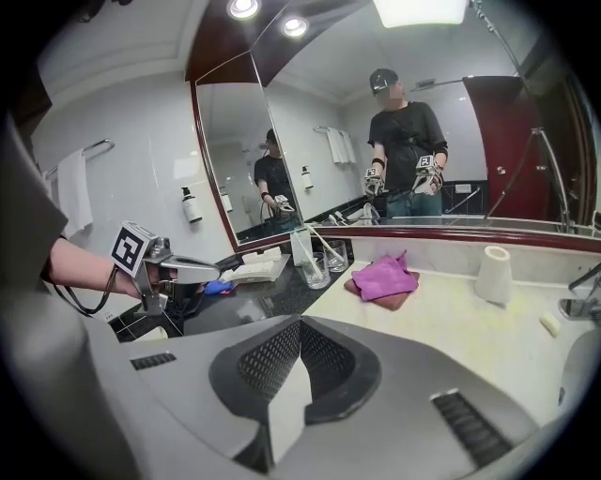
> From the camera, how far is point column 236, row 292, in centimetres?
52.4 centimetres, roughly.
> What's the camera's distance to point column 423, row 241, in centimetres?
30.8 centimetres, roughly.
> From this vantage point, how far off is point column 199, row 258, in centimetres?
Somewhere near 60.3 centimetres.
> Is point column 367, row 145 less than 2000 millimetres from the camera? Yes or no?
Yes
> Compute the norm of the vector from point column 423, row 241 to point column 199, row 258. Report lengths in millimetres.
About 875 millimetres apart.
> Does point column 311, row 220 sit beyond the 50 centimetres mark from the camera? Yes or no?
Yes
